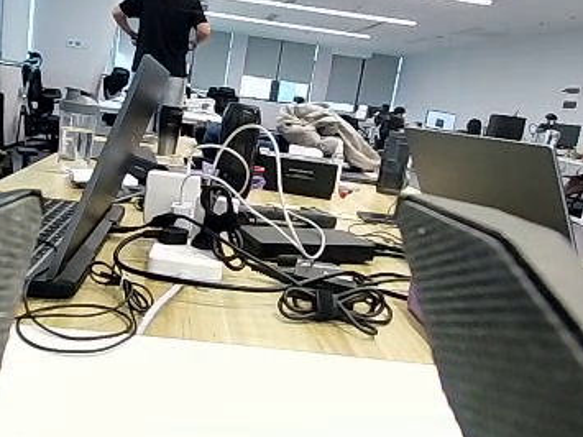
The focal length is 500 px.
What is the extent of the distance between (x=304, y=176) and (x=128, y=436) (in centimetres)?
109.0

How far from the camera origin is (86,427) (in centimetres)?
30.5

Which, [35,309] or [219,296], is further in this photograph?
[219,296]

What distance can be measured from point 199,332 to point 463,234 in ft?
1.41

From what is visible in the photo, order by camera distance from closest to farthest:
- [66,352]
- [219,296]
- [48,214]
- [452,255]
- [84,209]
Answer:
[452,255] < [66,352] < [84,209] < [219,296] < [48,214]

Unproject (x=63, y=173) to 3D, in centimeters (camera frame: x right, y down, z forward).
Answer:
(-53.1, -10.5, 109.5)

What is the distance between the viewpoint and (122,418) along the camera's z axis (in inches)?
12.67

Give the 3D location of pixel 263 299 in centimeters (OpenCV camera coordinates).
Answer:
(-3.4, 9.5, 58.9)

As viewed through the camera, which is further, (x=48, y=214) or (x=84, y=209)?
(x=48, y=214)

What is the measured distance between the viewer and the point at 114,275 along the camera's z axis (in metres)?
0.55

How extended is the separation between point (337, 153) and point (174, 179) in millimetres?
1046

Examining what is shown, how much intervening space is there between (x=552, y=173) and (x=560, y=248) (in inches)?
24.72

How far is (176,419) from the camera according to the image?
333mm

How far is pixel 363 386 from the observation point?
426mm

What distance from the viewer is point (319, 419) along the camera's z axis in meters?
0.37

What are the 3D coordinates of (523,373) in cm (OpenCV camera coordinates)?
(2.8, 1.9, 6.7)

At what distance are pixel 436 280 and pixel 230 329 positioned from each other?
43.5cm

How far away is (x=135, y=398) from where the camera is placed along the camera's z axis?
344mm

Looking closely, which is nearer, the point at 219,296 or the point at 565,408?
the point at 565,408

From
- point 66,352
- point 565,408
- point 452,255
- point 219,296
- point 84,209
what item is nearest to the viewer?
point 565,408

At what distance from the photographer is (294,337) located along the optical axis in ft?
1.69

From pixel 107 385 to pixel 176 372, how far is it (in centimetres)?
5.6

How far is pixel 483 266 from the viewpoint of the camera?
7.4cm
